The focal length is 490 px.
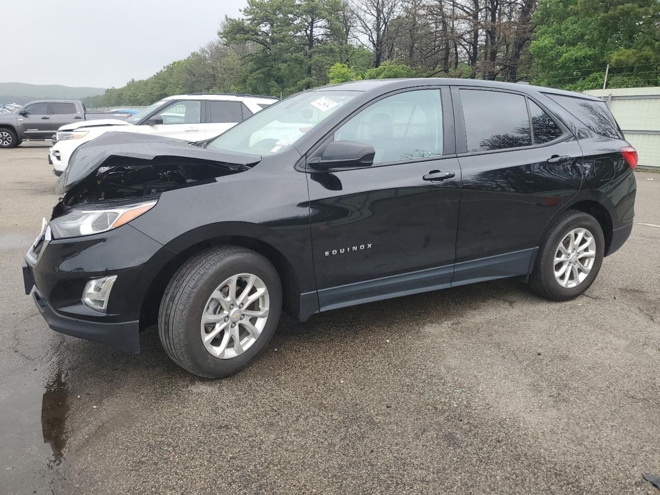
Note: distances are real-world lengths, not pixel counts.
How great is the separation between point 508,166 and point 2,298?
161 inches

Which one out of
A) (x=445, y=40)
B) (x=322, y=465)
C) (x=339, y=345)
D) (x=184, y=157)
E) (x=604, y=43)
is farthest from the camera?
(x=445, y=40)

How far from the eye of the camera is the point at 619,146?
13.3ft

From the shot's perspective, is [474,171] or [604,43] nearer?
[474,171]

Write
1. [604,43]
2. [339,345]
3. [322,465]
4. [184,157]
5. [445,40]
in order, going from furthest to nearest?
[445,40] → [604,43] → [339,345] → [184,157] → [322,465]

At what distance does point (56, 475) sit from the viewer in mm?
2068

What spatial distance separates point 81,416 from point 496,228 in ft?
9.36

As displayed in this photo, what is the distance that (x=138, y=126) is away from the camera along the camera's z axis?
9180mm

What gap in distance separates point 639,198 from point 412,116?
8.42m

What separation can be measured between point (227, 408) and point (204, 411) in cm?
11

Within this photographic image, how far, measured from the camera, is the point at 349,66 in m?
51.1

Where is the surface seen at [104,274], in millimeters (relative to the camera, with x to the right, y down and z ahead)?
(-1118, 132, 2434)

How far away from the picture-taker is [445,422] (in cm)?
246

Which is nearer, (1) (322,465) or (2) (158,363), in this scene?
(1) (322,465)

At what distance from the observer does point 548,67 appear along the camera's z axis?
25906 mm

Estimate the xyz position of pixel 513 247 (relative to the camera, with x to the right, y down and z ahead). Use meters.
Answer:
(1.37, 0.00, 3.67)

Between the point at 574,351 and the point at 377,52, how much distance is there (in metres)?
49.6

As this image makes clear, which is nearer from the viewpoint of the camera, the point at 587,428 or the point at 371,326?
the point at 587,428

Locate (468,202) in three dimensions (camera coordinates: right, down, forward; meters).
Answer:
(0.94, -0.31, 3.34)

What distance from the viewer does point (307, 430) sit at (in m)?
2.39

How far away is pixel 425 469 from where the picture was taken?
2133 millimetres

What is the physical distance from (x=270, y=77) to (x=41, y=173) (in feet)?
140

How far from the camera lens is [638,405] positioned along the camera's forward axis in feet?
8.59
